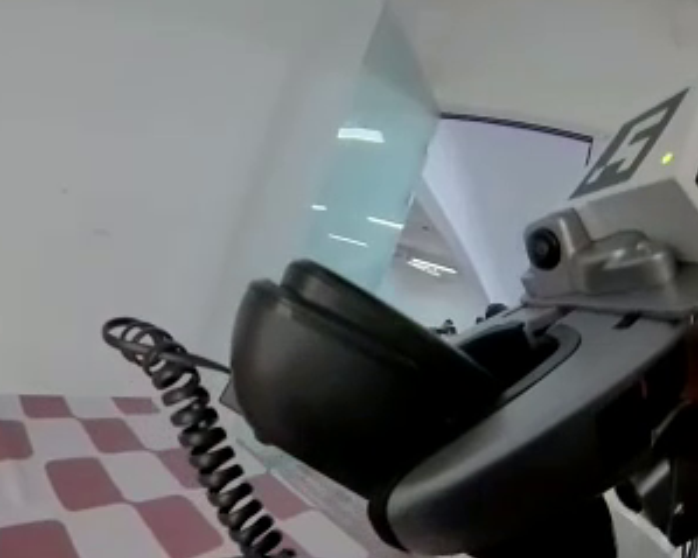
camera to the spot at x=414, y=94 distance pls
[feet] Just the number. 6.3
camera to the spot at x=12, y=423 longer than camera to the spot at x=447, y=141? No
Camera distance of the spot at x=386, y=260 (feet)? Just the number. 7.0
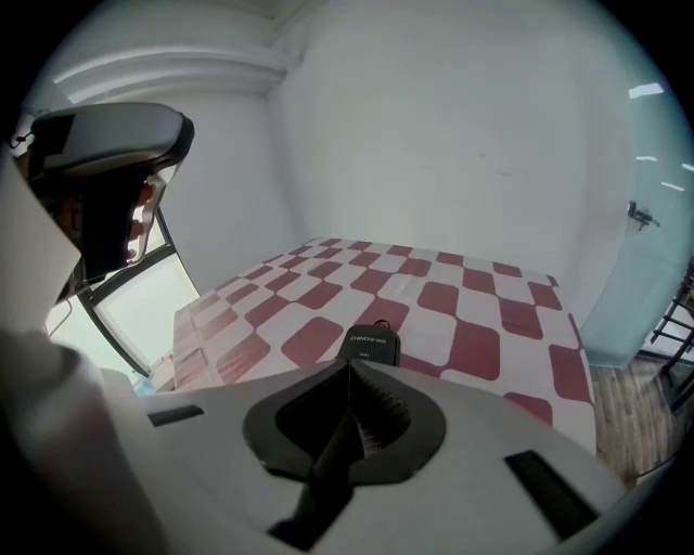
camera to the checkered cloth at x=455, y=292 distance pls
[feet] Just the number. 0.9
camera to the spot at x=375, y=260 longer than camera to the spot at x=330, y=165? No
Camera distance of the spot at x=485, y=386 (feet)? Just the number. 0.4
